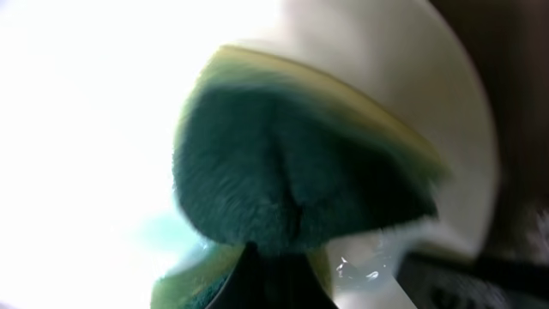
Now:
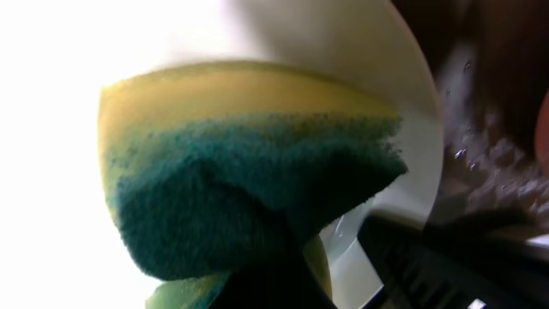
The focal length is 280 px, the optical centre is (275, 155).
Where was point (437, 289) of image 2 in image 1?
out of view
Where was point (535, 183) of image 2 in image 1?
out of view
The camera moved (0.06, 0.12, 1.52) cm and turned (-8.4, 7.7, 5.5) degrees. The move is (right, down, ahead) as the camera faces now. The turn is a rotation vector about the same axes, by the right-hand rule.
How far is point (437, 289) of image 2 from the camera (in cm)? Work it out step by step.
In image 1: out of view, so can't triangulate
Estimated depth: about 10.4 cm
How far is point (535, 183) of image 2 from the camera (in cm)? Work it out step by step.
In image 1: out of view, so can't triangulate
Estimated depth: about 15.3 cm
